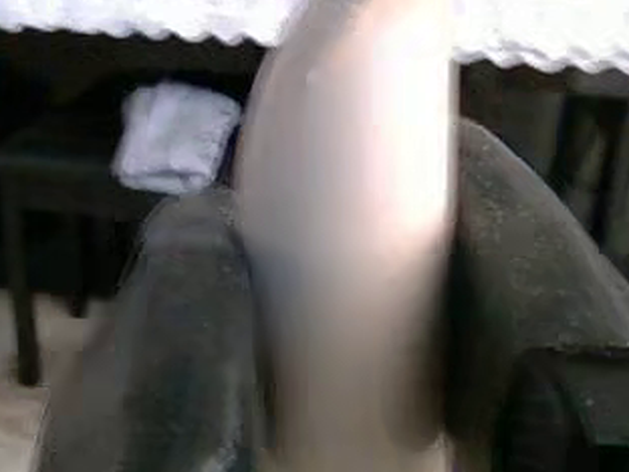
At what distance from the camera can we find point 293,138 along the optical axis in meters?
0.072

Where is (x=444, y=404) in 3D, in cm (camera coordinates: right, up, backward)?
(1.3, -1.6, -8.2)

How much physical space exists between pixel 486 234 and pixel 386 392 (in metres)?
0.018

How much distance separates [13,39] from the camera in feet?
3.735

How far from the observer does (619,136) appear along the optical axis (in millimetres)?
1235

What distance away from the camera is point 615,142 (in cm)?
124.7

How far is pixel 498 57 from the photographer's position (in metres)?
1.102

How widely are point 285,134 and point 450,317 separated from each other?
0.91 inches

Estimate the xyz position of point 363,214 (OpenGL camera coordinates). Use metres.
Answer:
(0.004, 0.002, -0.072)

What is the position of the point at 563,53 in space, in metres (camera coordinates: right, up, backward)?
(0.324, 0.241, -1.096)

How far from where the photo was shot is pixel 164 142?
1.107 m

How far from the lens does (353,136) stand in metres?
0.071

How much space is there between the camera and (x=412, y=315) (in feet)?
0.250

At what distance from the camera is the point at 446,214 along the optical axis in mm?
77
